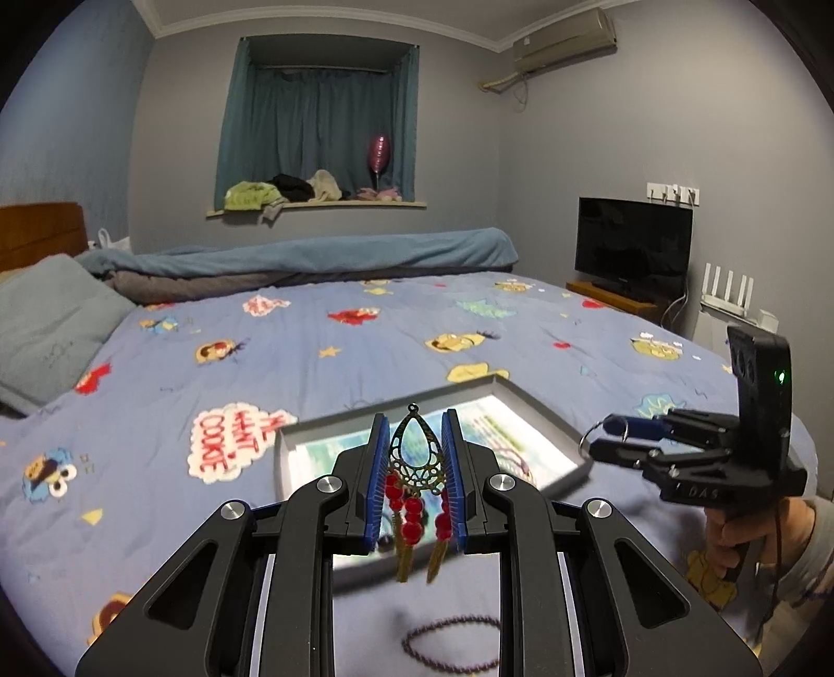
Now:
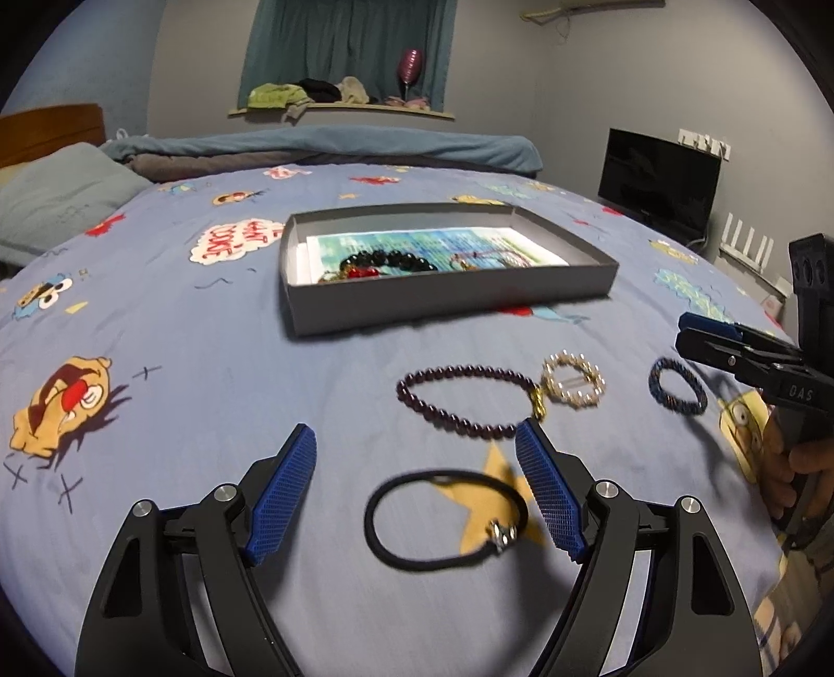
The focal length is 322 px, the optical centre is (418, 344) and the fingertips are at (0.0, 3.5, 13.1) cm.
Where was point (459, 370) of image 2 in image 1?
[448, 621]
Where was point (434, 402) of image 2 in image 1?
[430, 653]
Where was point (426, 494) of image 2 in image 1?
out of view
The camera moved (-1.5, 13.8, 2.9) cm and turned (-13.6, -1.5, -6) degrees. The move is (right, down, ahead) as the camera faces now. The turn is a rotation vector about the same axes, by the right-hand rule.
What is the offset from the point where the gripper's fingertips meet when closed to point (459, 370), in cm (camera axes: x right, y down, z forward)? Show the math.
Same point in image 1: (448, 621)
Lens distortion: too large to triangulate
Depth: about 17.2 cm
Right of the camera = (x - centre x) * depth / focal length = (459 - 418) * 17.2 / 322 = 2.2 cm
Down from the camera = (y - centre y) * depth / focal length = (370 - 344) * 17.2 / 322 = 1.4 cm
Offset = (right, down, depth) - fingertips = (2.2, 1.4, 17.2) - (0.0, 3.5, 13.1) = (2.2, -2.1, 4.1) cm
Would the fingertips close on that exact spot? no
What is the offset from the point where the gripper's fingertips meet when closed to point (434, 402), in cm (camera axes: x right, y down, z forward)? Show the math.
Same point in image 1: (430, 653)
Lens distortion: too large to triangulate
Depth: about 15.4 cm
Right of the camera = (x - centre x) * depth / focal length = (434 - 418) * 15.4 / 322 = 0.8 cm
Down from the camera = (y - centre y) * depth / focal length = (402 - 344) * 15.4 / 322 = 2.8 cm
Offset = (right, down, depth) - fingertips = (0.8, 2.8, 15.4) - (0.0, 3.5, 13.1) = (0.8, -0.7, 2.3) cm
Would the fingertips close on that exact spot? no
